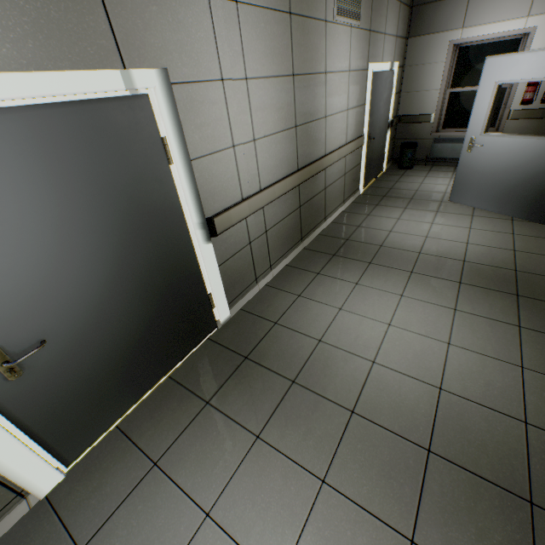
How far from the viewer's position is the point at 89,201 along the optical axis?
158 cm

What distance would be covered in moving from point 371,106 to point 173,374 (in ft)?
18.0

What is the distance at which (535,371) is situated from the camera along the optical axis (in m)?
2.11

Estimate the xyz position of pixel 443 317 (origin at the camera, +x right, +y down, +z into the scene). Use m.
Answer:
(1.67, 0.44, 2.66)

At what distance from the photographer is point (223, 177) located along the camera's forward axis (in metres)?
2.42

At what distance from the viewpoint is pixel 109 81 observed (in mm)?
1508

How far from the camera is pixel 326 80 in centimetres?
350

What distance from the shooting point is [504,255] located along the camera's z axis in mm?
3406

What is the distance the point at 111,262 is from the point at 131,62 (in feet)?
3.94

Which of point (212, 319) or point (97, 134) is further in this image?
point (212, 319)

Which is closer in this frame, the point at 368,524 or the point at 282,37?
the point at 368,524

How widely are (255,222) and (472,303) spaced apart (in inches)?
93.9

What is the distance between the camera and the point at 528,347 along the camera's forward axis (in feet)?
7.50

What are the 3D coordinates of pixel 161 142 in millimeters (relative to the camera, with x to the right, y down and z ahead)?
(-755, -882, 1852)

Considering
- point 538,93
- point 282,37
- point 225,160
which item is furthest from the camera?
point 538,93

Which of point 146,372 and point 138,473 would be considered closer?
point 138,473

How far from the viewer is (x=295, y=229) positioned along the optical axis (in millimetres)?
3756

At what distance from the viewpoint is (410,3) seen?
5547mm

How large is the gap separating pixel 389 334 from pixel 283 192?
191 cm

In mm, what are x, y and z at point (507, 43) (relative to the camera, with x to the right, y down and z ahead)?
(4577, -4461, 5297)

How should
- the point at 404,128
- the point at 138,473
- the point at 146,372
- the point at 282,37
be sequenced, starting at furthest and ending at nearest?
the point at 404,128, the point at 282,37, the point at 146,372, the point at 138,473

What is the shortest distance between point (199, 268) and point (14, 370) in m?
1.34

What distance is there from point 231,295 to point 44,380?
1639mm
